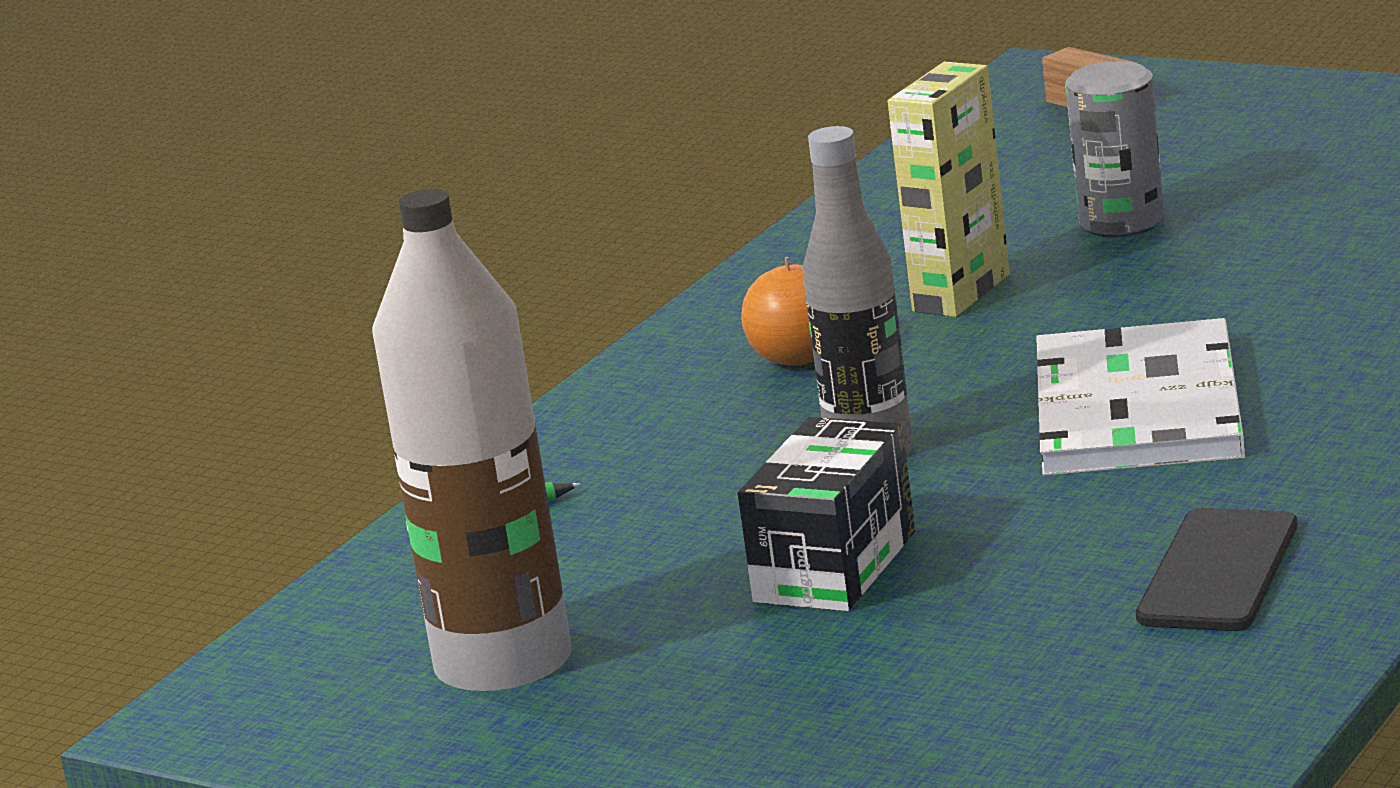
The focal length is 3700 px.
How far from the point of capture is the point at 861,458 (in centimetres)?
234.0

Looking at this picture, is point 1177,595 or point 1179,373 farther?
point 1179,373

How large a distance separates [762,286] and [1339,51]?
2.597 meters

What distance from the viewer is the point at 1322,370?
100.80 inches

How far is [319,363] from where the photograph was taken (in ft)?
14.909

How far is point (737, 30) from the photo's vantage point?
5.520 metres

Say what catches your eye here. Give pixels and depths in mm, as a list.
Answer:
- book [1137,397]: 2518 mm

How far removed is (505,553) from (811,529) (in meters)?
0.196

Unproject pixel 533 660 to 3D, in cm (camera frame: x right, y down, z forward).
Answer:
(-10.3, 16.5, 228.8)

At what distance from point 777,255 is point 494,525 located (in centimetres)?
69.6

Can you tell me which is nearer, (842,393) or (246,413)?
(842,393)

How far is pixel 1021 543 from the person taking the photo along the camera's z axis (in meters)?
2.378

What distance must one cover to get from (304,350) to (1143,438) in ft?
7.459

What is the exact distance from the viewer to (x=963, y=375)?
8.637 feet

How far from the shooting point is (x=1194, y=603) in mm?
2255

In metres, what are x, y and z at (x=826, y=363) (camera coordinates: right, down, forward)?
(0.085, -0.021, 2.492)

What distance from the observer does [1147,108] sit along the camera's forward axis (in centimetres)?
279.7

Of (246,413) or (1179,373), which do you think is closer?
(1179,373)
